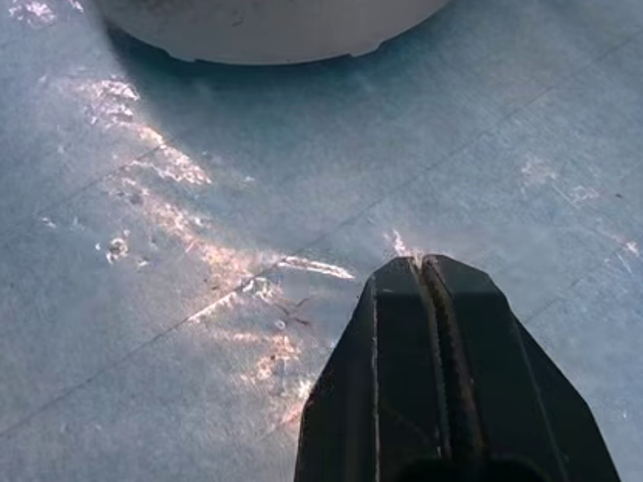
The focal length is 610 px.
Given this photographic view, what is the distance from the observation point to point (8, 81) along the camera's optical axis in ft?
0.508

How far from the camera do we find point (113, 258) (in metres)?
0.132

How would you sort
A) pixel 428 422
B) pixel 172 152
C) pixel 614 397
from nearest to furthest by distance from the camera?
1. pixel 428 422
2. pixel 614 397
3. pixel 172 152

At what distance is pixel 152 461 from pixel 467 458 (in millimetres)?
74

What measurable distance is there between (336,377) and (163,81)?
10.6 centimetres

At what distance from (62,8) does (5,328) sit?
0.088 metres

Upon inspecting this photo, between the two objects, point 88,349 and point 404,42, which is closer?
point 88,349

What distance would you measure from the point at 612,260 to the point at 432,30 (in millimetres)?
73

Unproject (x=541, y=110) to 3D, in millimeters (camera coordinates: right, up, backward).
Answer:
(52, 31, -141)

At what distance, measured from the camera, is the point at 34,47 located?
15.9 centimetres

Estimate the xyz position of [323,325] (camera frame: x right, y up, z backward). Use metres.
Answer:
(0.001, -0.016, -0.122)

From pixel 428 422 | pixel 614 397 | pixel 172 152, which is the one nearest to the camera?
pixel 428 422

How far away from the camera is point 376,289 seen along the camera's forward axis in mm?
79

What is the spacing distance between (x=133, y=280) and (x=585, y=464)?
0.316 ft

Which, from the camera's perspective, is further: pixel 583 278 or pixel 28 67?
pixel 28 67

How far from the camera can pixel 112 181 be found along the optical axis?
0.140 meters

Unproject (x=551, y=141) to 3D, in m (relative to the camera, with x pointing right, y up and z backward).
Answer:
(0.053, 0.023, -0.137)

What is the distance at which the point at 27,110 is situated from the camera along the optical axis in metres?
0.151

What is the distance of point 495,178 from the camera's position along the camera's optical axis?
0.134 m

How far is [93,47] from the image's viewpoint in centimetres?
15.8

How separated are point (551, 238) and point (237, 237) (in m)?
0.067

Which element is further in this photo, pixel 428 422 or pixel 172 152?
pixel 172 152

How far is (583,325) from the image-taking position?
121 mm
